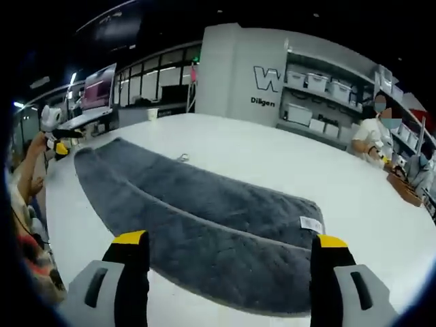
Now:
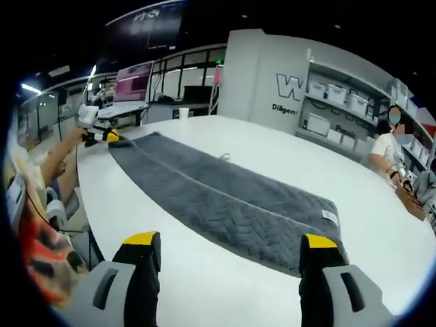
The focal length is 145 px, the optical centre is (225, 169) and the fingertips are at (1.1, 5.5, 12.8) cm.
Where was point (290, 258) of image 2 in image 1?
[244, 292]
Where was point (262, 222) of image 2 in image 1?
[210, 243]
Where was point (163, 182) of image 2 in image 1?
[110, 196]
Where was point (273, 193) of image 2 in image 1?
[233, 200]
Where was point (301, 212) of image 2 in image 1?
[270, 223]
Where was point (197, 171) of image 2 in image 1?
[147, 179]
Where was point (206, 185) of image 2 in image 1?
[151, 196]
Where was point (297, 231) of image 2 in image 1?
[261, 253]
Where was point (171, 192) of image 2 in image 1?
[114, 207]
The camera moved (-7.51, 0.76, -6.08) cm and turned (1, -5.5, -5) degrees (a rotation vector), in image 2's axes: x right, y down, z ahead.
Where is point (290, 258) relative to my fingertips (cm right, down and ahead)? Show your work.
Same point in image 1: (244, 292)
Lens distortion: too large to triangulate
Depth by eye ≈ 16.9 cm
Right of the camera ≈ 9.6 cm
Down from the camera ≈ 13.2 cm
Offset = (right, down, depth) - fingertips = (9.6, 13.2, 16.9) - (1.1, 5.5, 12.8) = (8.5, 7.7, 4.1) cm
Between the fingers? no
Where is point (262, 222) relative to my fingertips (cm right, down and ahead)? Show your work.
Same point in image 1: (210, 243)
Lens distortion: too large to triangulate
Depth by eye ≈ 23.4 cm
Right of the camera ≈ 6.4 cm
Down from the camera ≈ 9.2 cm
Offset = (right, down, depth) - fingertips = (6.4, 9.2, 23.4) - (1.1, 5.5, 12.8) = (5.3, 3.7, 10.6) cm
Between the fingers? no
